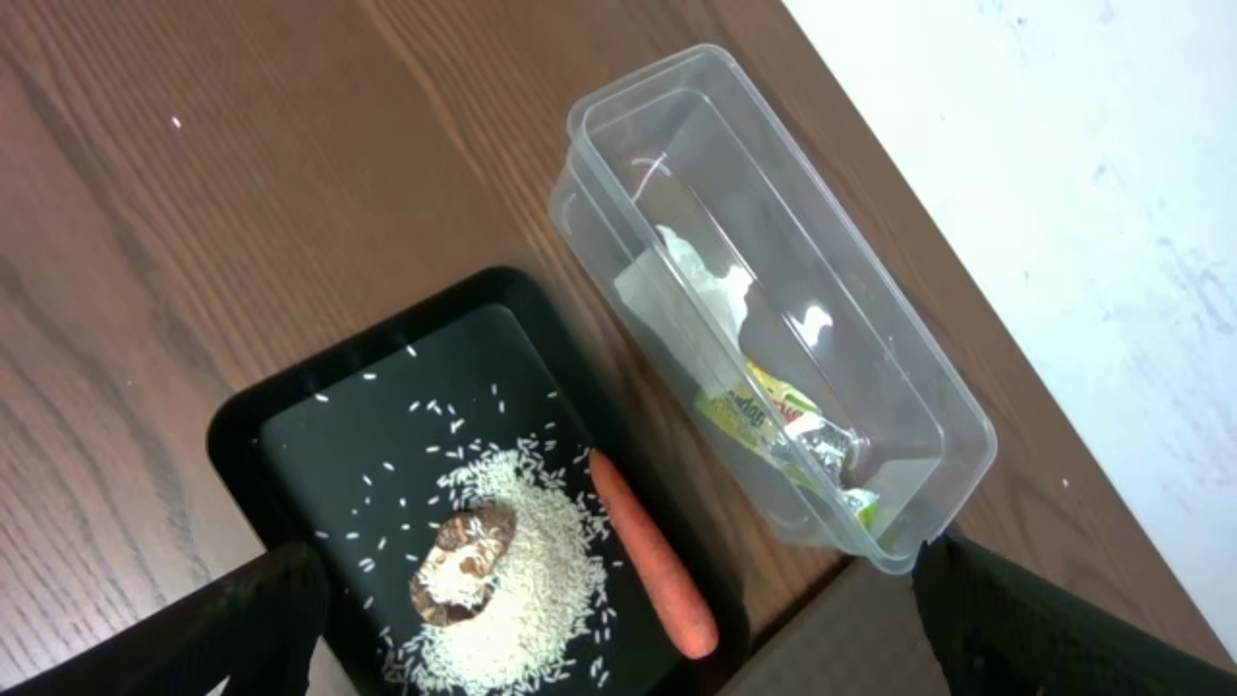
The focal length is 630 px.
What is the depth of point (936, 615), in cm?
9.2
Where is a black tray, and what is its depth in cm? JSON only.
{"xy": [294, 443], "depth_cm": 33.9}
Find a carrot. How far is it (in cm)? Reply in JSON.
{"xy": [685, 615], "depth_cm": 36.7}
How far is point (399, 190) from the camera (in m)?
0.397
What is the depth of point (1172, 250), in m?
0.453
